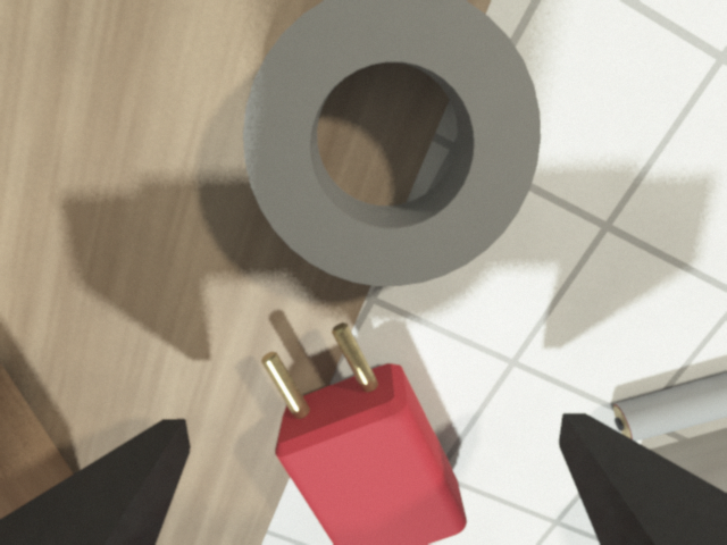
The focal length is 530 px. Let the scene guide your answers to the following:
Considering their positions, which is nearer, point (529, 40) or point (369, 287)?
point (529, 40)

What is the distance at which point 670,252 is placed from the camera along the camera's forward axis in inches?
5.20

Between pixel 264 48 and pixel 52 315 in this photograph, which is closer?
pixel 264 48

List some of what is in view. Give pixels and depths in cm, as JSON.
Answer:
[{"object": "battery", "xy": [673, 409], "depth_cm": 13.8}, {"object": "charger", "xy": [367, 455], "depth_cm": 12.7}]

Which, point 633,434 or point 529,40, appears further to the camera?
point 633,434

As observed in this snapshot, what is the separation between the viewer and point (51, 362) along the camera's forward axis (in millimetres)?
142

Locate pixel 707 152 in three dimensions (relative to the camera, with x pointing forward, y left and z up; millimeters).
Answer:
(123, -80, 28)

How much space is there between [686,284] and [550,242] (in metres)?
0.038

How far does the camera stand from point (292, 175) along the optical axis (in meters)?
0.105

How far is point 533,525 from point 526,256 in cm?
8.9

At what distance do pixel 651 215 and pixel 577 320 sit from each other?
3.2 cm

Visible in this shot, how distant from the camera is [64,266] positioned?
0.432ft

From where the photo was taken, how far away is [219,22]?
0.112 meters

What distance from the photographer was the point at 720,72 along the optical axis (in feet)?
0.383

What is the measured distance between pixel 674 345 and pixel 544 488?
0.056 m

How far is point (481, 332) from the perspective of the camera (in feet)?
0.458

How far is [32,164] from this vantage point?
0.122 m

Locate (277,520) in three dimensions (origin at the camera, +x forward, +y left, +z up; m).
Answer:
(0.163, 0.026, -0.076)
